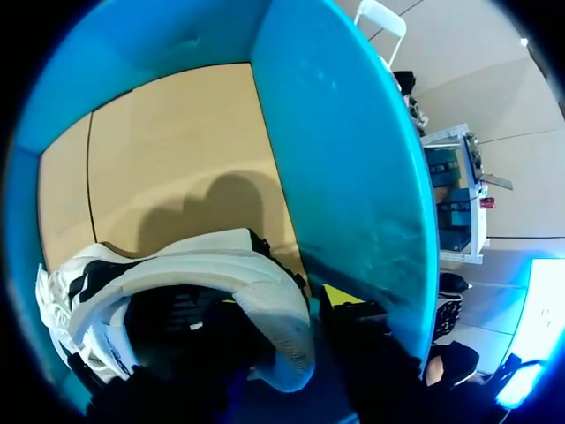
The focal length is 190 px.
Pixel (237,223) appears at a camera distance of 16.2 cm.
Taking depth into account, pixel (430,124) and pixel (259,200) are 209.1 cm apart.
distance from pixel (237,223) to pixel (151,274) is roughly 10.0 cm
